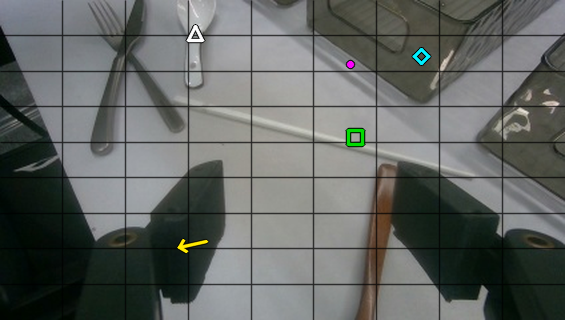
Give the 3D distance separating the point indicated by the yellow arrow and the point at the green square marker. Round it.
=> Approximately 7 inches
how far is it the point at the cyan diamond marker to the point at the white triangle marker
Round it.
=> Approximately 8 inches
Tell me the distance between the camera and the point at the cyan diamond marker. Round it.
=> Approximately 8 inches
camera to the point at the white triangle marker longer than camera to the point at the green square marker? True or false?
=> True
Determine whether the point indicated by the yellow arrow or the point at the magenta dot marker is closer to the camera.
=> The point indicated by the yellow arrow
